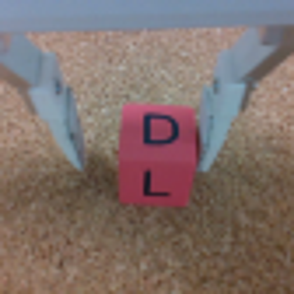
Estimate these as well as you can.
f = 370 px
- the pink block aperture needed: 3cm
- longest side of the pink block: 5cm
